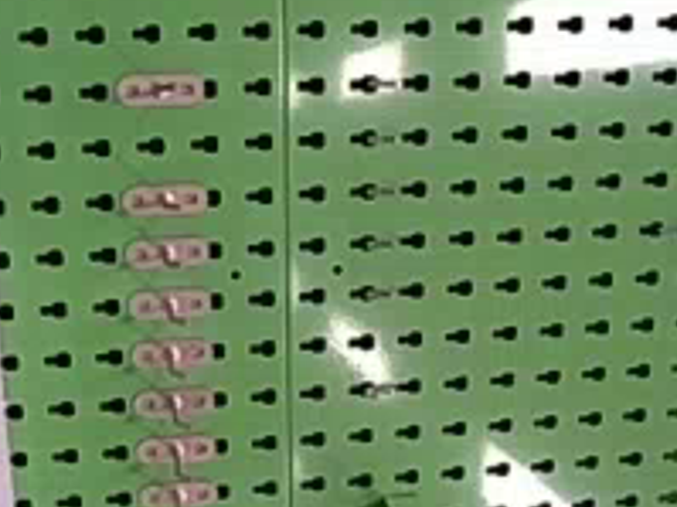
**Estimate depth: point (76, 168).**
64.3 centimeters.

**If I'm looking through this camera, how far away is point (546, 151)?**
76.1 centimeters.

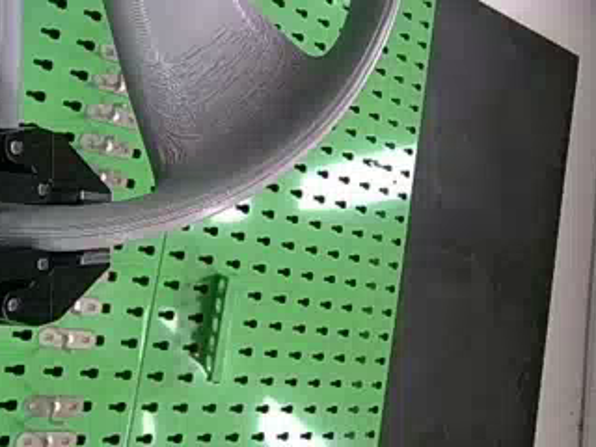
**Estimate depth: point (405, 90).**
89.0 centimeters.

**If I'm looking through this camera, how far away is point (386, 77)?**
86.8 centimeters.

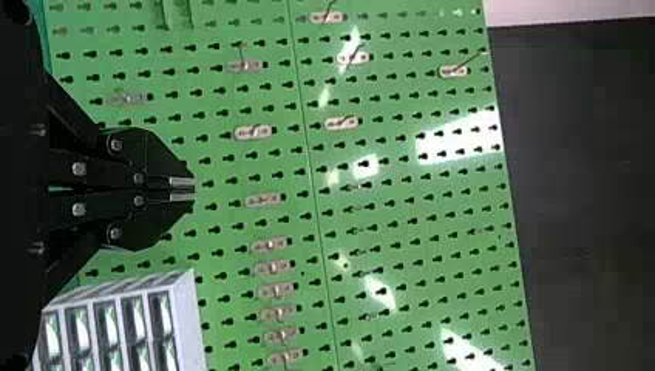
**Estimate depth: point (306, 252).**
74.5 centimeters.

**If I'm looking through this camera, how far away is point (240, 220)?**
72.3 centimeters.

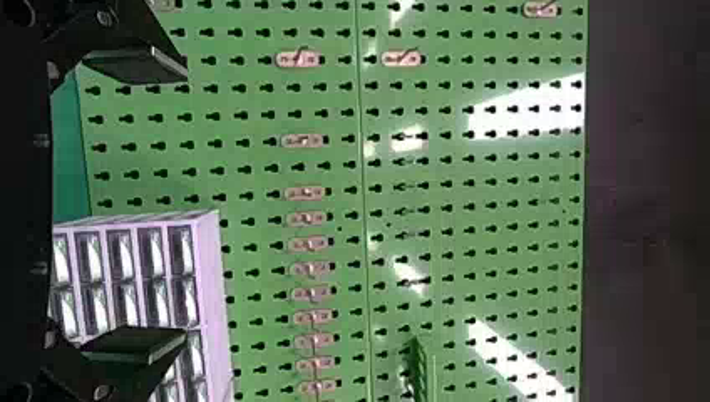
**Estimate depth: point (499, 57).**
73.5 centimeters.

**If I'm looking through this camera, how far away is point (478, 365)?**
79.3 centimeters.

